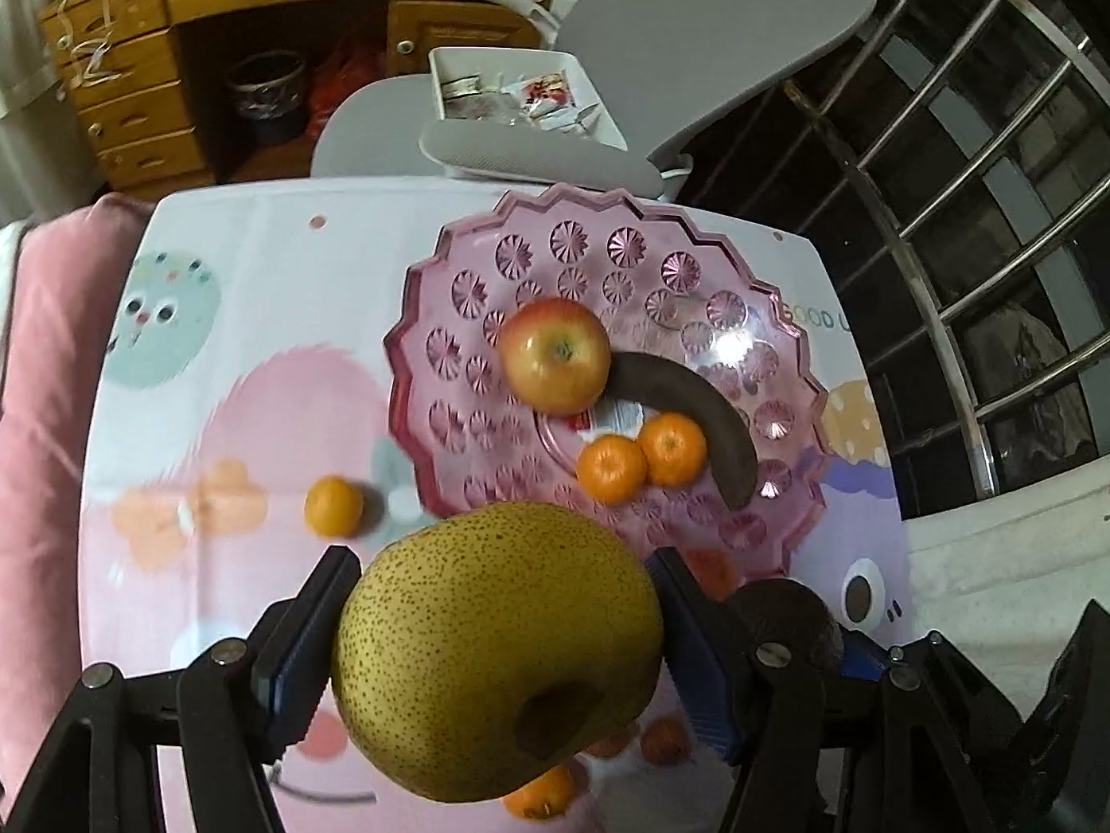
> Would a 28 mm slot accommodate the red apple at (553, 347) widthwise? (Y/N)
N
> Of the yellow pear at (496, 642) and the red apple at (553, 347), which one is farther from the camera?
red apple
